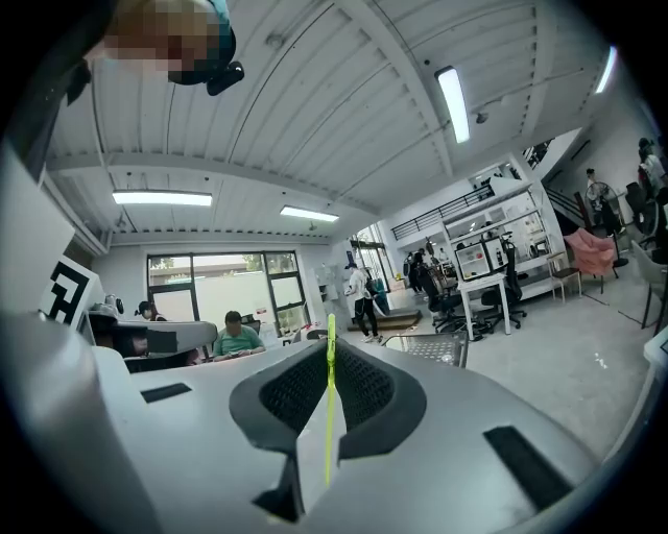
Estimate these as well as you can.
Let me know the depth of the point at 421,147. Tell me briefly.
Relative to the camera, the point at 421,147 sits at a depth of 1.92 m.

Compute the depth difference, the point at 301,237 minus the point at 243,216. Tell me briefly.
The difference in camera distance, the point at 301,237 minus the point at 243,216, is 1.64 m.

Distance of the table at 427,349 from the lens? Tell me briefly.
Relative to the camera, the table at 427,349 sits at a depth of 0.89 m.

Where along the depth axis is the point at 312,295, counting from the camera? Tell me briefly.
Relative to the camera, the point at 312,295 sits at a depth of 3.90 m.

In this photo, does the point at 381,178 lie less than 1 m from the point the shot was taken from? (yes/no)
no

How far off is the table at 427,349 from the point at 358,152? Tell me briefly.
Measured point to point, the point at 358,152 and the table at 427,349 are 2.34 m apart.

